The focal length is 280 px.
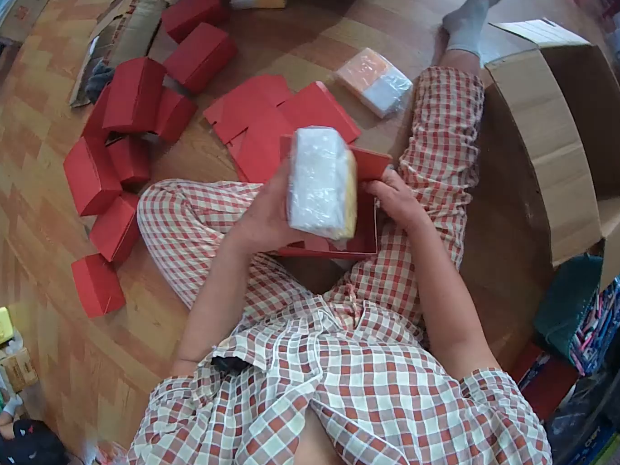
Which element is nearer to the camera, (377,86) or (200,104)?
(377,86)

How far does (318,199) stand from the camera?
0.807 ft

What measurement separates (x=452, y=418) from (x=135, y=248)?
2.436ft

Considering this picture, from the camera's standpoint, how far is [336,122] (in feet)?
1.742

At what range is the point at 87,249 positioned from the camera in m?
0.612

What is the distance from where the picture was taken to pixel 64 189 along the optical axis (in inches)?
23.79

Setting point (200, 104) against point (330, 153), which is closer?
point (330, 153)

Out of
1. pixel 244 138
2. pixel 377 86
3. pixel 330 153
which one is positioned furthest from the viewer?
pixel 244 138

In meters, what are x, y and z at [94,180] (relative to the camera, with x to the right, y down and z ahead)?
(-0.435, -0.110, 0.433)

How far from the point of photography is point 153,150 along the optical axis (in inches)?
22.31

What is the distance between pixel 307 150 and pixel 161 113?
435 millimetres

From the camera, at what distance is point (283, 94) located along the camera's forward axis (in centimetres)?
53.3

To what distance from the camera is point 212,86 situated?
1.820 ft

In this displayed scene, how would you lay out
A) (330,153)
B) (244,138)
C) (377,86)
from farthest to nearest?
(244,138) > (377,86) > (330,153)

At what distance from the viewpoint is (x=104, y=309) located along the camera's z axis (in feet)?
1.710

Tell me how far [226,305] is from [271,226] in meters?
0.117

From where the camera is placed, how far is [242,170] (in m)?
0.558

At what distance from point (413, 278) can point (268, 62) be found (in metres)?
0.538

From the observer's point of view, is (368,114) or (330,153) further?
(368,114)

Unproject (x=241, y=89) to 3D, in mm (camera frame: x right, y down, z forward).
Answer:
(-148, -317, 545)

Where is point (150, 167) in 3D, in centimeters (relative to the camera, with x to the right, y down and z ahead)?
(-37.7, -15.7, 57.1)

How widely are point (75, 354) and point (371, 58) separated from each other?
125.4cm

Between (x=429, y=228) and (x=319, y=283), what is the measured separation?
299mm
